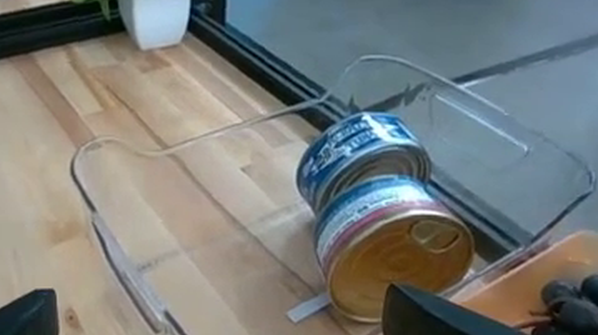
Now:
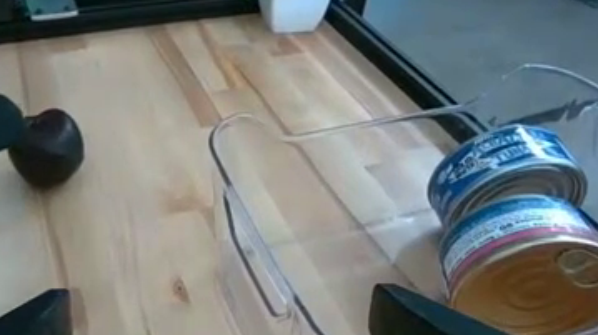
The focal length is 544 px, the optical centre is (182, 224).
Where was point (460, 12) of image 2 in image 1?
[324, 9]
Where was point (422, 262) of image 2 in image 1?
[302, 253]
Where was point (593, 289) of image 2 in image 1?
[446, 252]
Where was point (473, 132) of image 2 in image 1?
[332, 122]
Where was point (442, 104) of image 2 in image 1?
[303, 99]
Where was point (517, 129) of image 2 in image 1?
[363, 116]
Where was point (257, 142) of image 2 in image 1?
[135, 159]
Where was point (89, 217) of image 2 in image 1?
out of view
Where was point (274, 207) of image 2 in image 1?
[158, 221]
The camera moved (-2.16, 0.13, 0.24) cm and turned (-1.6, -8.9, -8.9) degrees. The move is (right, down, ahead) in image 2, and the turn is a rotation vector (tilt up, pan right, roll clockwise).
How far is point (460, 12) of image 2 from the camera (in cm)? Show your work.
Match in image 1: (324, 9)
Lens distortion: small
Corrected for the turn = (324, 9) rotated by (1.6, 8.9, 8.9) degrees = (457, 11)
Parallax in x = 457 - 460 = -3 px, too small to triangulate
Depth ≈ 264.8 cm
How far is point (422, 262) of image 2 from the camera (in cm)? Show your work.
Match in image 1: (302, 253)
Lens distortion: small
Corrected for the turn = (302, 253) rotated by (1.6, 8.9, 8.9) degrees = (389, 265)
Parallax in x = 389 - 422 = -33 px
Pixels from centre = 389 - 182 = 207 px
Depth = (focal length × move right - pixels from centre × move ahead) / parallax = (544 × (-2.16) - 207 × 0.24) / (-33) = (-1175.04 - 49.68) / (-33) = -1224.72 / (-33) = 37.1 cm
